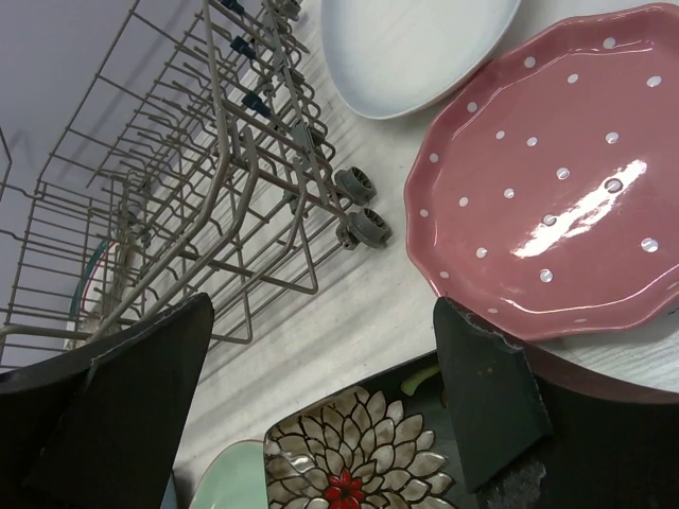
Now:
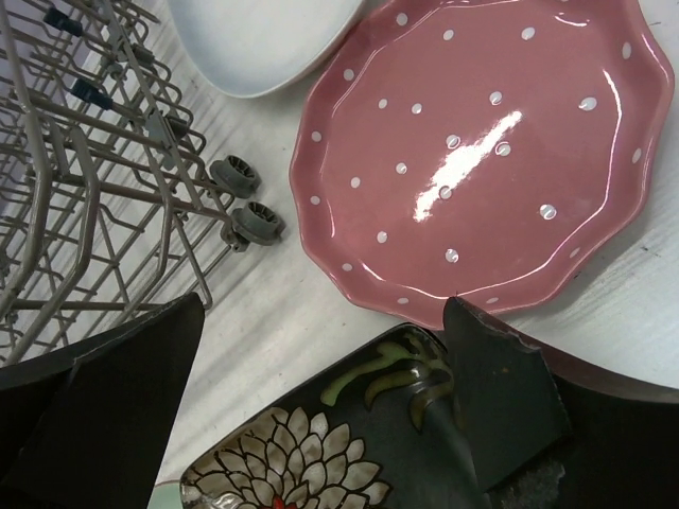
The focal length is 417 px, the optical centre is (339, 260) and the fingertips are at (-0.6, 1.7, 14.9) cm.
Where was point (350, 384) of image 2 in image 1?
[430, 379]
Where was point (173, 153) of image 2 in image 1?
[310, 157]
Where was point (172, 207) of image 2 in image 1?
[305, 198]
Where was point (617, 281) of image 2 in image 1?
out of view
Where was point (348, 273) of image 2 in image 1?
[445, 279]
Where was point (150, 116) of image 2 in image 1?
[296, 125]
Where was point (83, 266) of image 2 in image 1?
[236, 230]
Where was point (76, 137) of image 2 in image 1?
[247, 133]
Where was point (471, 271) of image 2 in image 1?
[563, 292]
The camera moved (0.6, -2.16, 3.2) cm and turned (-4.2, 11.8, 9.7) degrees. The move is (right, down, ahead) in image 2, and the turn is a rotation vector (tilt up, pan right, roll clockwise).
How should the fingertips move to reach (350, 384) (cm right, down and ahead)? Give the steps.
Match in image 1: (430, 379)
Lens distortion: small
Without the rotation = (430, 379) rotated by (4.2, -11.8, -9.7) degrees = (358, 335)
Disparity in y = 335 - 384 = -49 px
Pixels from centre = 335 - 260 = 75 px
Depth = (focal length * move down - pixels from centre * move ahead) / disparity = (417 * (-2.16) - 75 * 3.2) / (-49) = (-900.72 - 240) / (-49) = -1140.72 / (-49) = 23.3 cm
Right of the camera = (x - centre x) * depth / focal length = (350 - 339) * 23.3 / 417 = 0.6 cm
Down from the camera = (y - centre y) * depth / focal length = (384 - 260) * 23.3 / 417 = 6.9 cm
Offset = (right, down, depth) - fingertips = (0.6, 6.9, 23.3) - (-0.6, 1.7, 14.9) = (1.2, 5.2, 8.4) cm
Between the fingers? no
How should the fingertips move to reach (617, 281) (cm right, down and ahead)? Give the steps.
Match in image 1: out of view, so can't triangulate
Depth ~ 17.9 cm
Right of the camera ~ 12.1 cm
Down from the camera ~ 0.9 cm
Offset = (right, down, depth) - fingertips = (12.1, 0.9, 17.9) - (-0.6, 1.7, 14.9) = (12.7, -0.8, 3.0) cm
Between the fingers? no
